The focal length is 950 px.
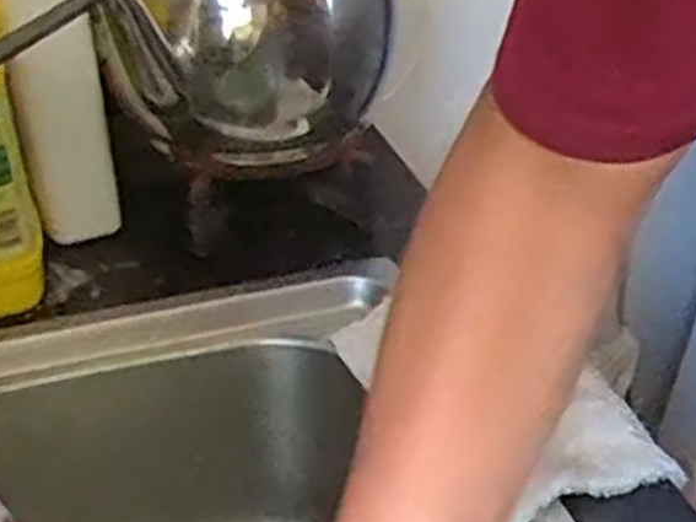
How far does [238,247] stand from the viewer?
2.242ft

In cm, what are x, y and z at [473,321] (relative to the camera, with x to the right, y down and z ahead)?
(4.2, 2.0, 31.9)

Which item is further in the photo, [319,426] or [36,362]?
[319,426]

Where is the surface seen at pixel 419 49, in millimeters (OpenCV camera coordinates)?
(64, -190, 890)

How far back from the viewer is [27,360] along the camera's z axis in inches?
22.92

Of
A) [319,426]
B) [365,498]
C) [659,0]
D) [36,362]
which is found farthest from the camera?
[319,426]

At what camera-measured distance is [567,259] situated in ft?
1.053

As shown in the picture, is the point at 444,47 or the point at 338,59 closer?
the point at 338,59

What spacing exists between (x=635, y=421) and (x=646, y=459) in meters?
0.023

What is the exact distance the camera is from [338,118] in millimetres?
658

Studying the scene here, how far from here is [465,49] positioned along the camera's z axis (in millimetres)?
921

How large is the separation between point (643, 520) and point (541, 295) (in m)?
0.235

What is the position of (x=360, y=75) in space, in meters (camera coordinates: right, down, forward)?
(0.008, -0.123, 0.653)

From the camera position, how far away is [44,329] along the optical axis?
0.597m

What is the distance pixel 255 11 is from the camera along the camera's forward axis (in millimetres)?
609

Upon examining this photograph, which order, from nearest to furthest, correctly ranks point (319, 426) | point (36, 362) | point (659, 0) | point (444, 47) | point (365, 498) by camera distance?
point (659, 0), point (365, 498), point (36, 362), point (319, 426), point (444, 47)

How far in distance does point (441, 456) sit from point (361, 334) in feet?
1.003

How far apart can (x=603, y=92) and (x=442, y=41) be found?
0.641 m

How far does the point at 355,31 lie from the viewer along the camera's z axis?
63.8 centimetres

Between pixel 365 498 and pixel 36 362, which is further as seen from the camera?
pixel 36 362

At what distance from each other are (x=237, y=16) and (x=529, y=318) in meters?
0.403

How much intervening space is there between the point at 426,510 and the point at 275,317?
0.331m

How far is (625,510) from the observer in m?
0.491
